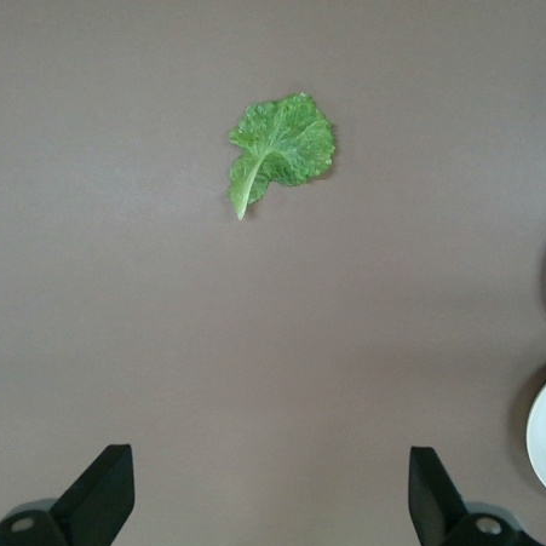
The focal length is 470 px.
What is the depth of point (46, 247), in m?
0.631
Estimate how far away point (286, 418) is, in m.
0.660
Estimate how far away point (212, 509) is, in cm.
68.2
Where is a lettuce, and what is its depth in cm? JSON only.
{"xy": [282, 147], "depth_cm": 59.3}
